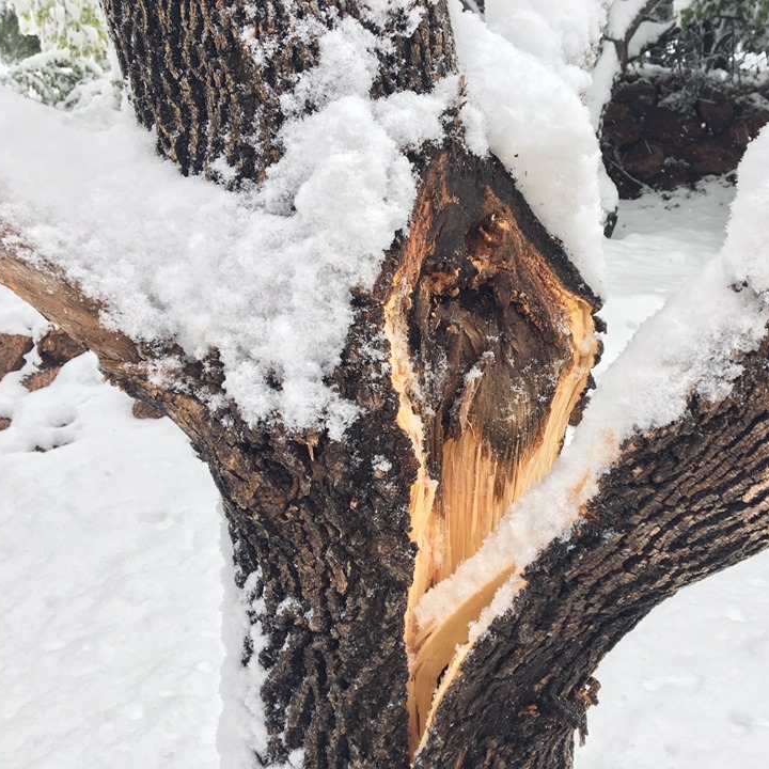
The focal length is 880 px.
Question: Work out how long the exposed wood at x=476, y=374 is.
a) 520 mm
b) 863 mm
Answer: a) 520 mm

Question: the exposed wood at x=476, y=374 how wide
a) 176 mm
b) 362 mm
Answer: a) 176 mm

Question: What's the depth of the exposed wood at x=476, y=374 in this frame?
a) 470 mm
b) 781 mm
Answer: b) 781 mm

